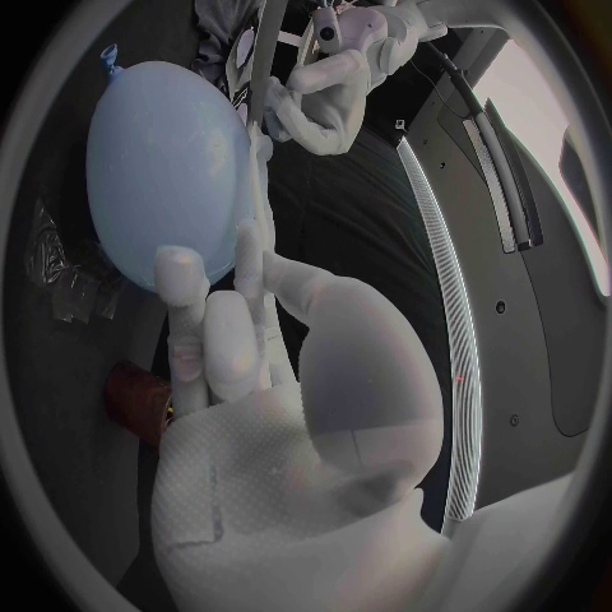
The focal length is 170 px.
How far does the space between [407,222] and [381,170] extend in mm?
537

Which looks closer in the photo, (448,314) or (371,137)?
(448,314)

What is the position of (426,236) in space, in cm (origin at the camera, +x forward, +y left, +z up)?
(133.8, -120.1, 53.1)

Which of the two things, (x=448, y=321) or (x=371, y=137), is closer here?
(x=448, y=321)

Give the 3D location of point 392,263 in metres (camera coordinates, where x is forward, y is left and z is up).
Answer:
(1.038, -0.606, 0.226)

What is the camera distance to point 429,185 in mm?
1392

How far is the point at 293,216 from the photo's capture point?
857mm

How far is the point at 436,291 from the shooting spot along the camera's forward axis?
1.167 m

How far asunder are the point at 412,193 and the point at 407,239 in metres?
0.767

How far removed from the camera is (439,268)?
1222 mm

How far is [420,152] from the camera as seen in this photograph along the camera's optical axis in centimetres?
151.5

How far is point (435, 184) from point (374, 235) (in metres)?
1.191

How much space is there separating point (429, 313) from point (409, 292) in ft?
0.780

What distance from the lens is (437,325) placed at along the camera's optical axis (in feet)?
3.505

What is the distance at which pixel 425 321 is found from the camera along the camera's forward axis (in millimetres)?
1023

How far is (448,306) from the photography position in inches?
43.56

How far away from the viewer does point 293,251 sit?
0.797 metres

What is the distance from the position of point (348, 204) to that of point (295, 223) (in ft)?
1.460

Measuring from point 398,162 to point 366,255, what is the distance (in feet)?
5.421

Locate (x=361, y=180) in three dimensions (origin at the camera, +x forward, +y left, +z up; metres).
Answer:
(1.199, -0.487, 0.812)

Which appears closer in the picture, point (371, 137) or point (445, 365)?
point (445, 365)
